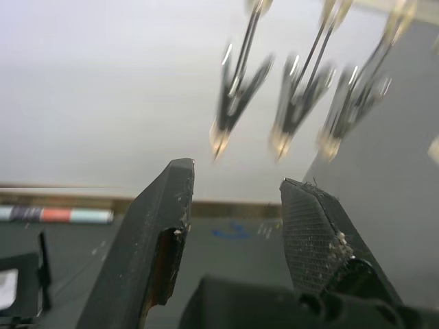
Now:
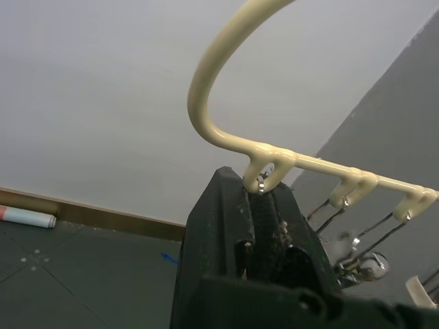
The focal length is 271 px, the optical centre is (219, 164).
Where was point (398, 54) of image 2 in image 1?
out of view
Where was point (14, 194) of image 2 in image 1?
[75, 197]
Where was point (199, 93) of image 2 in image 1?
moved
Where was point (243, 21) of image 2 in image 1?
moved
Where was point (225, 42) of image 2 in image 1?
moved
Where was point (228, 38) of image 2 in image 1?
moved
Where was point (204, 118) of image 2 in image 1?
moved
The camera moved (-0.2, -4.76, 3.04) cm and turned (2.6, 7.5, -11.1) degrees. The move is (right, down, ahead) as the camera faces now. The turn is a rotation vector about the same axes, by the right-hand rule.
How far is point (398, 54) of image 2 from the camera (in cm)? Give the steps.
Match in image 1: out of view, so can't triangulate
Depth by eye ~ 75.9 cm
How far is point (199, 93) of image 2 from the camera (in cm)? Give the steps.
Match in image 1: it moved, so can't triangulate
Depth by eye ~ 6.6 cm
